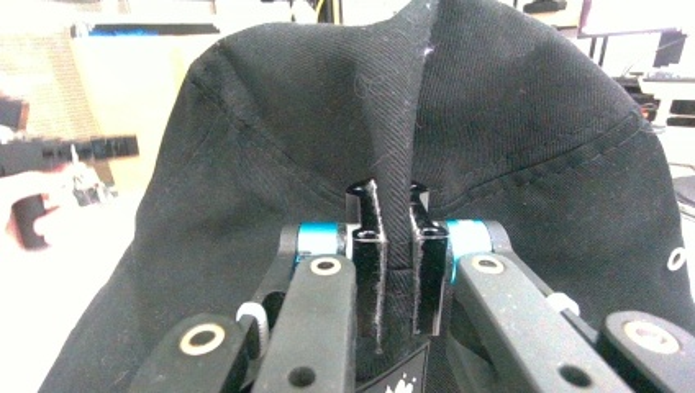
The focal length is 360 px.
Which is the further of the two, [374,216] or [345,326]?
[374,216]

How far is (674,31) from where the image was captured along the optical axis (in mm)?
1323

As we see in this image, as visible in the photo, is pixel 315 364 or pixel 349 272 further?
pixel 349 272

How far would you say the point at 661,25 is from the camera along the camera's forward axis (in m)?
1.281

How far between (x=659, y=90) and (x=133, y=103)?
200.0 centimetres

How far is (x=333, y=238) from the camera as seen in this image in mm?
87

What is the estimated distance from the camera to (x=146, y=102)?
1.625 meters

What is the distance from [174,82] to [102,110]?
327 millimetres

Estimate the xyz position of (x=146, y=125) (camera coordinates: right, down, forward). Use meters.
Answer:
(-0.941, -0.330, 1.659)

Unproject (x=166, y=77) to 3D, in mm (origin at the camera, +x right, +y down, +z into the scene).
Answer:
(-839, -546, 1639)

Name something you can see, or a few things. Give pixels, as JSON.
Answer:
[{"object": "hat", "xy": [390, 174]}]

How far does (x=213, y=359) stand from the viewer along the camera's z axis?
0.170 ft

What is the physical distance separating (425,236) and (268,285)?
0.124 feet

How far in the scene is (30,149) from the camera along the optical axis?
1.079 ft

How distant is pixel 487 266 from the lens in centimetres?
7.3

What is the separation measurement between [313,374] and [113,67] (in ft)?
6.107

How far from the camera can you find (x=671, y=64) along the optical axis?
4.457 feet

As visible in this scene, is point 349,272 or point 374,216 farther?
point 374,216
